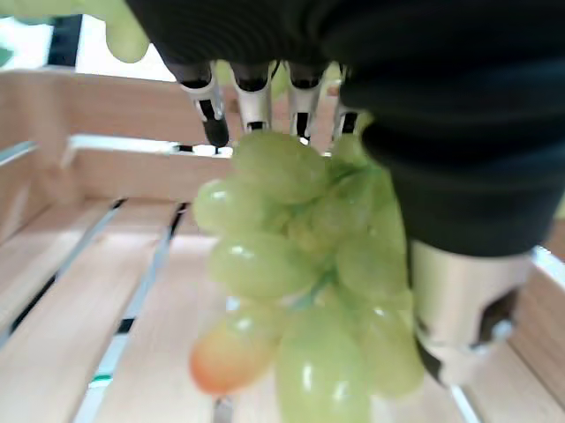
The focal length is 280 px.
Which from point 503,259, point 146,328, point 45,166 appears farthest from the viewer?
point 45,166

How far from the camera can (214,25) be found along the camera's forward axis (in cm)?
6.4

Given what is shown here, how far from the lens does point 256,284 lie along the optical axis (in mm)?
101

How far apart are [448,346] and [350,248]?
0.038 metres

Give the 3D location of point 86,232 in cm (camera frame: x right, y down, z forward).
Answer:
(-17.5, 0.4, 23.9)

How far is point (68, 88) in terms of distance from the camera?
237 mm

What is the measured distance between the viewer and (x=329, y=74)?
0.568ft

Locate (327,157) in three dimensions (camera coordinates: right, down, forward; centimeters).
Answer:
(1.5, -2.7, 10.6)

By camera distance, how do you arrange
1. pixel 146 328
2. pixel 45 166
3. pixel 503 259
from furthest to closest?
pixel 45 166 → pixel 146 328 → pixel 503 259

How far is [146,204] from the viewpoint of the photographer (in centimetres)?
28.0

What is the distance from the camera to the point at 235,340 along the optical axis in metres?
0.119

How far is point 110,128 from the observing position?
0.258 metres

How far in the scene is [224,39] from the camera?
6.7 cm

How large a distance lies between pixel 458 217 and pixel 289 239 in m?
0.061

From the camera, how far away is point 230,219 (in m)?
0.104

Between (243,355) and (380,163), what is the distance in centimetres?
9.7

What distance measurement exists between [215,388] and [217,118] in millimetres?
128

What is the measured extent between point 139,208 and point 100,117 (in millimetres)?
88

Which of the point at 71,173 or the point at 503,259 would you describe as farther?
the point at 71,173

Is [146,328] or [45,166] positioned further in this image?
[45,166]

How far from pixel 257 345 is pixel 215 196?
0.063 metres

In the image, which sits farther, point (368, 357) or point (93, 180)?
point (93, 180)

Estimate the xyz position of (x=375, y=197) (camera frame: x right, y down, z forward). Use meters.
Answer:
(0.030, -0.010, 0.096)
